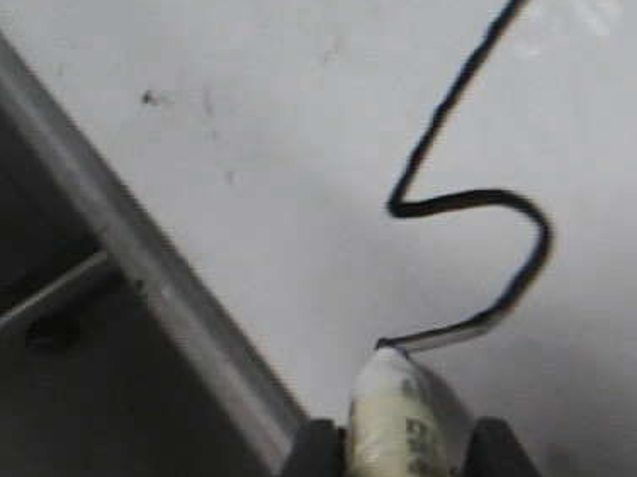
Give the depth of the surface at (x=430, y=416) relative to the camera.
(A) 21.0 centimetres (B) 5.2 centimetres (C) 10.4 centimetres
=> (C)
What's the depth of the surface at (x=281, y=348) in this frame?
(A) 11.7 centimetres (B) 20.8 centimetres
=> (B)
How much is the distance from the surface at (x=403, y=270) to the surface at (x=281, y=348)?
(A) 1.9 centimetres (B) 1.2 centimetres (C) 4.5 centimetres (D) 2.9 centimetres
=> (C)
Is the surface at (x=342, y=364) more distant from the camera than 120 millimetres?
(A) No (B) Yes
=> (B)
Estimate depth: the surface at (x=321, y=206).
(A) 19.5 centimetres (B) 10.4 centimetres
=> (A)
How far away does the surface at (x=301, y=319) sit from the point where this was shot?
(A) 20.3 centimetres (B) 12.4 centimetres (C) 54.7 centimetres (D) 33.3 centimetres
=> (A)
